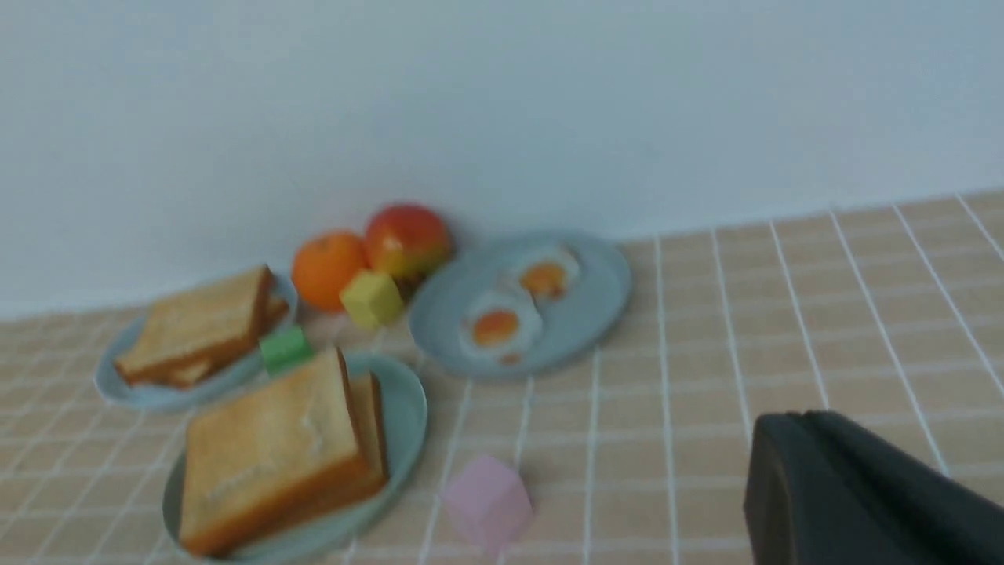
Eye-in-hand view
relative to the top toast slice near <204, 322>, is the yellow block near <371, 297> left or right in the picture? Answer: right
Based on the image, is the yellow block near <371, 297> more than 7.8 cm across? Answer: no
In the photo, compared with the pink block near <486, 499>, is the yellow block near <371, 297> down or up? Answer: up
When the plate near <580, 316> is moved to the yellow block near <371, 297>, does it go right or left in the photo? Answer: left
Hey, how would you shift the top toast slice near <204, 322> so it ends up where the pink block near <486, 499> is? Use the camera's left/right, up/down and forward/back. Report lengths in centimetres. Answer: right: 25.5 cm, down: 8.9 cm, back: 22.5 cm
versus the pink block near <486, 499>, is the yellow block near <371, 297> farther or closer in camera depth? Answer: farther
Is the pink block near <486, 499> broader than 3 cm? Answer: yes
